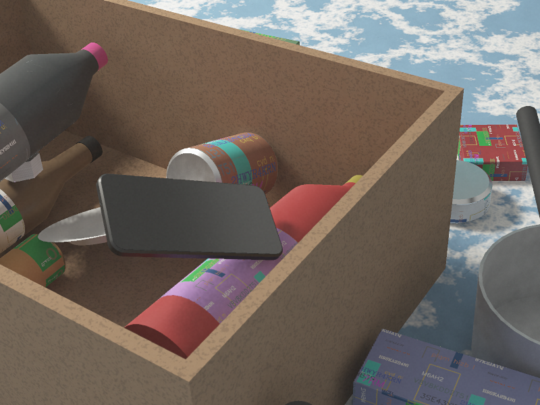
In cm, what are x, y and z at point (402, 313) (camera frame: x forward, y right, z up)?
(81.3, 13.0, -10.8)

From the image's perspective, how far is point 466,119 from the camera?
43.99 inches

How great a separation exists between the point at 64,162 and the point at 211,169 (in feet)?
0.807

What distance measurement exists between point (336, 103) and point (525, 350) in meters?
0.303

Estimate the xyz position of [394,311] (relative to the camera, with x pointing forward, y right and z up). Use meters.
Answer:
(0.790, 0.118, -0.103)

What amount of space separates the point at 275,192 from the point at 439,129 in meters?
0.274

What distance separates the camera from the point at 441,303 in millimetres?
848

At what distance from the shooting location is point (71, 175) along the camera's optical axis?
100.0 cm

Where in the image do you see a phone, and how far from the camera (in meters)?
(186, 219), 0.655 meters

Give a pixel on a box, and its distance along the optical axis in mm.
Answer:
(494, 150), 1006 mm

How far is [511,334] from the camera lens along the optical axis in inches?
27.19

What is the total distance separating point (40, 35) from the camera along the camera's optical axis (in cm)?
105.8

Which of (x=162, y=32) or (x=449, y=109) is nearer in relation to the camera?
(x=449, y=109)

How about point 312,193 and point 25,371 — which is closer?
point 25,371

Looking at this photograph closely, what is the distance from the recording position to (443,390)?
68.4 cm

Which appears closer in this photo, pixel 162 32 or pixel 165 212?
pixel 165 212

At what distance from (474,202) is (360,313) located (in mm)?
278

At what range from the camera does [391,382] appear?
27.32 inches

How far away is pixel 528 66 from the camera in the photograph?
48.11 inches
